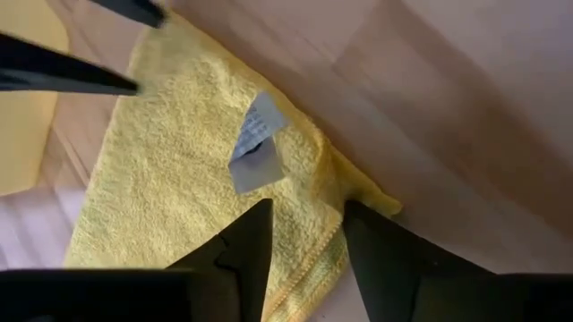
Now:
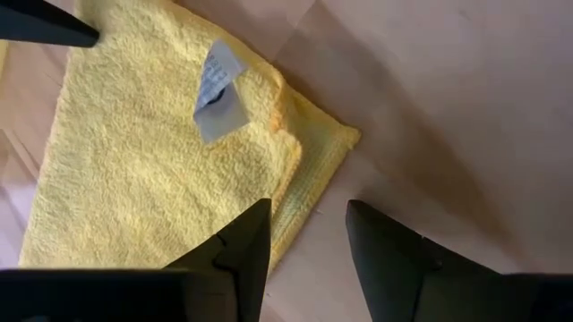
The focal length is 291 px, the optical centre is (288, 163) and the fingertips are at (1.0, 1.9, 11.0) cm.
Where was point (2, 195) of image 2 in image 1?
[54, 199]
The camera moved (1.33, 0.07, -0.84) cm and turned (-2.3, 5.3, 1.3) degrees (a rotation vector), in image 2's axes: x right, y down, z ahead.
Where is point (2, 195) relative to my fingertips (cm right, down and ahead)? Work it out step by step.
In image 1: (54, 199)
Lens distortion: small
Corrected for the turn = (54, 199) rotated by (2.3, -5.3, -1.3) degrees = (8, 196)
Disparity in x = 8 - 2 = 6 px, too small to triangulate
Estimated depth ≈ 22.7 cm
Right of the camera ≈ -22.7 cm
Down from the camera ≈ 2.5 cm
From the fingertips = (right, down, depth) - fingertips = (-22.7, 2.5, 22.7) - (1.0, 1.9, 11.0) = (-23.7, 0.6, 11.7) cm
Between the fingers? no
